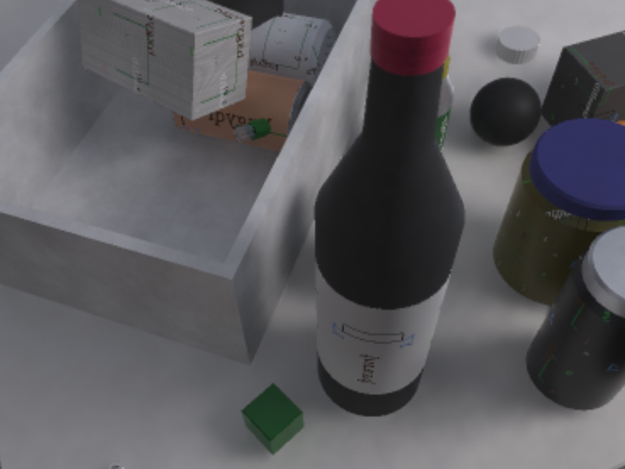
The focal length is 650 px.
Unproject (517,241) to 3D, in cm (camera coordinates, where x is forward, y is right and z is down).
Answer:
(48.7, 14.8, 0.5)

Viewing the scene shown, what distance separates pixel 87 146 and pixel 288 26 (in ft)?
0.742

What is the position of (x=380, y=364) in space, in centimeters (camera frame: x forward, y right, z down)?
(39.7, 4.1, 7.9)

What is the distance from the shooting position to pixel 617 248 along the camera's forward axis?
383 mm

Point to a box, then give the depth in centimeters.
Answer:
[165,44], 49.7 centimeters

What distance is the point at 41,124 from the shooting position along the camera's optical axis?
1.867 feet

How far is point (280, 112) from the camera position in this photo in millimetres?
568

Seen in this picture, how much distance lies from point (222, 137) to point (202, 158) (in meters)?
0.028

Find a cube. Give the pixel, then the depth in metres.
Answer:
(273, 419), 0.433 metres

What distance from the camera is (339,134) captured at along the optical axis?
0.584 m

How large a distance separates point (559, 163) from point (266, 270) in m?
0.209

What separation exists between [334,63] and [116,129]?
251 millimetres

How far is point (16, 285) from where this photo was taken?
526 millimetres

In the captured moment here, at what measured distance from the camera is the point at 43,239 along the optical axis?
17.30 inches

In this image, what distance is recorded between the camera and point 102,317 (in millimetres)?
515

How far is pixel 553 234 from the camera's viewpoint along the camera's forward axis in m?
0.453
